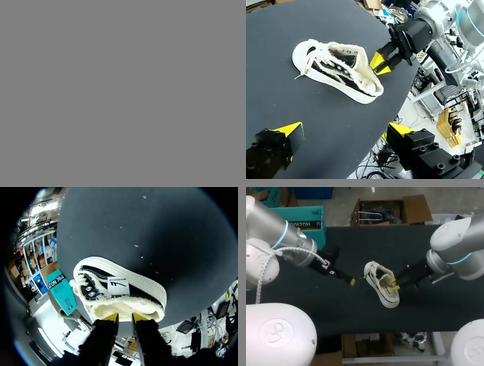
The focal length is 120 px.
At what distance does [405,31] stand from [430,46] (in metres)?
1.041

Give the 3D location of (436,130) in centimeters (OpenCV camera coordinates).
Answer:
(127.2, 72.8, 174.8)

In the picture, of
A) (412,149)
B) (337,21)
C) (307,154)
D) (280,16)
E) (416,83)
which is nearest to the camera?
(412,149)

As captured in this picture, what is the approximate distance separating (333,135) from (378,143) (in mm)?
891

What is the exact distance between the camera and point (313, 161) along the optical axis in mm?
209

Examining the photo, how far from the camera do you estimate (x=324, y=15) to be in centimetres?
43.6

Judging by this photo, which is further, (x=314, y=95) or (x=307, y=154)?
(x=314, y=95)

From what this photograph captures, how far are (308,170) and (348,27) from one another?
52.4 cm

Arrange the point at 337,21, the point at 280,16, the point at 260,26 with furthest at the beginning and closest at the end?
the point at 337,21, the point at 280,16, the point at 260,26

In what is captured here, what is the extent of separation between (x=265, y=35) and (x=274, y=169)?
40.4 centimetres

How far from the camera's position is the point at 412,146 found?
78 mm

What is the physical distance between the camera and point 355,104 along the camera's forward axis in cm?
32.3

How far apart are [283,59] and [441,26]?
439mm

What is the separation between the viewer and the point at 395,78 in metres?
0.461

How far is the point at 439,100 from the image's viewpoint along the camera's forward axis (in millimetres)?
1523

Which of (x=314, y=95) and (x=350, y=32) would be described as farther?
(x=350, y=32)

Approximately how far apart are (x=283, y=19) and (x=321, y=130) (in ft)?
1.393

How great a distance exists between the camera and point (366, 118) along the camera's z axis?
1.053 feet

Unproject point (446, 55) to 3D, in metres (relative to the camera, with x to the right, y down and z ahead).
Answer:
(1.062, -0.402, 1.231)

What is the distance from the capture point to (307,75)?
0.283 meters

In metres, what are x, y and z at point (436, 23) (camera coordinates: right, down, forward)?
(0.192, -0.159, 0.232)

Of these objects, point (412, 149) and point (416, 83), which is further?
point (416, 83)

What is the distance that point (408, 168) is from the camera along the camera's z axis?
0.076 metres
